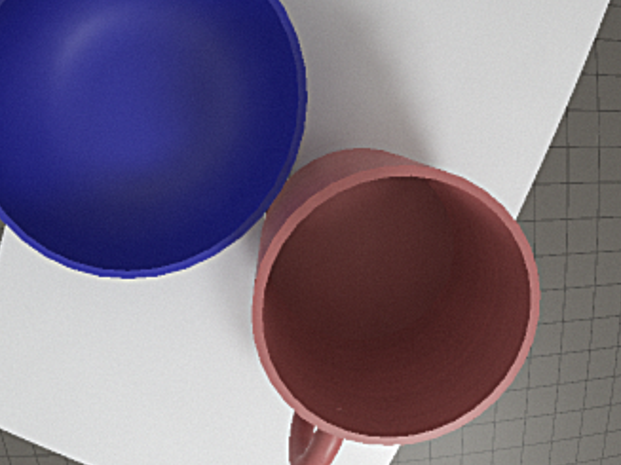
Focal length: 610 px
The bowl at 133,101 has a depth from the camera of 24.1 centimeters.
Point 414,245 has a depth from the camera of 25.9 centimeters.
The mug at 388,302 has a depth from the camera of 26.3 centimeters.
Point 460,86 has a depth from the camera of 25.1 centimeters.
